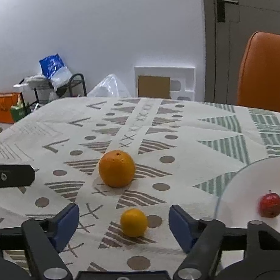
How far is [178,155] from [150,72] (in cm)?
146.0

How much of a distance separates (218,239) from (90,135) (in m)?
0.31

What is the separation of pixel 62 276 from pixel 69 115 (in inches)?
16.62

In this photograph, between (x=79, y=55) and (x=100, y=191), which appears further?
(x=79, y=55)

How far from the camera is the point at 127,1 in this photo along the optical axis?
4.789 feet

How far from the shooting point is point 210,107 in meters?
0.43

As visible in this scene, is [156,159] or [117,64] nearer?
[156,159]

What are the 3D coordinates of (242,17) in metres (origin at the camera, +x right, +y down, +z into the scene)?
(0.702, -0.828, 1.268)

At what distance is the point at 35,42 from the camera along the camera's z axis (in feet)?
6.02

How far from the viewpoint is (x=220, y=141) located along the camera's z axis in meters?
0.32

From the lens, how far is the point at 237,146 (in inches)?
11.88

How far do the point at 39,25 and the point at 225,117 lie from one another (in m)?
1.98

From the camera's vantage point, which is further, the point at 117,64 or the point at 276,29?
the point at 117,64

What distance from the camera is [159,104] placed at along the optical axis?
0.46 m

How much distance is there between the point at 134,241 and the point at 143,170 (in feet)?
0.33

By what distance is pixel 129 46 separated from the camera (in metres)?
1.63

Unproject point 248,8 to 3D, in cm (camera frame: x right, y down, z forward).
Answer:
(73.5, -88.6, 122.1)

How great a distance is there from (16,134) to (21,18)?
1982 mm

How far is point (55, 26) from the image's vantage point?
171.0 cm

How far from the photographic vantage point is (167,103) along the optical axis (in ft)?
1.52

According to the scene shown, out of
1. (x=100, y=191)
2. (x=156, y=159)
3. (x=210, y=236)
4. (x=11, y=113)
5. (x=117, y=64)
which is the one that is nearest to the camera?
(x=210, y=236)

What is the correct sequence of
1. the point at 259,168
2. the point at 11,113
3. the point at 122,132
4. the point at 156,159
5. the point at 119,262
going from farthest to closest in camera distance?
1. the point at 11,113
2. the point at 122,132
3. the point at 156,159
4. the point at 259,168
5. the point at 119,262

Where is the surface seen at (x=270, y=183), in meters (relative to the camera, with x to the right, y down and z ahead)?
(0.134, 0.042, 0.203)
